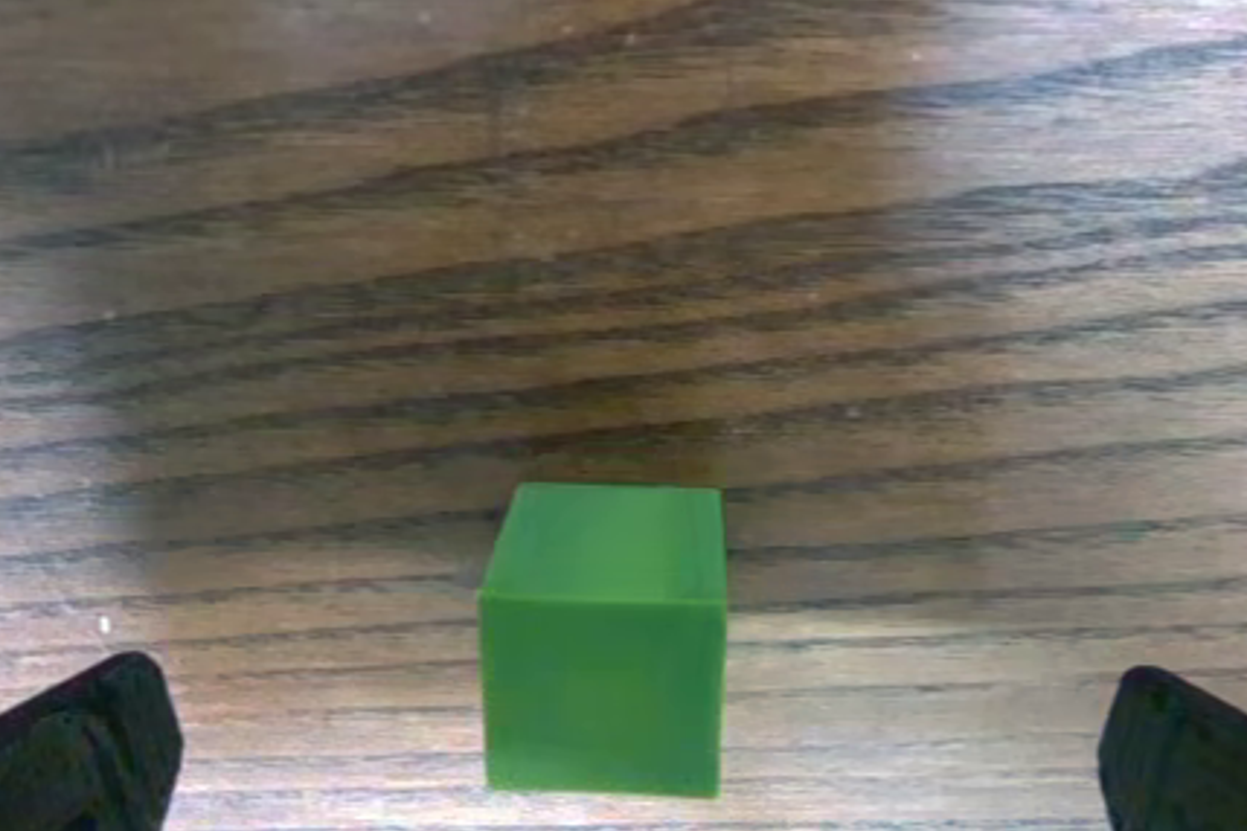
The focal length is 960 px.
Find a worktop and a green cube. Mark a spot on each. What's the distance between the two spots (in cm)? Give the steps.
Worktop: pixel (1158, 236), depth ≈ 10.6 cm
Green cube: pixel (608, 629), depth ≈ 9.6 cm
Offset across the image ≈ 7.4 cm
Depth offset = 10.6 - 9.6 = 1.0 cm
Total distance = √(offset across the image² + depth offset²) = √(7.4² + 1.0²) = 7.5 cm
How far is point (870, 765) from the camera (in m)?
0.134
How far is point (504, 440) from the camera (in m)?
0.118
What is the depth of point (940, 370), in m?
0.112
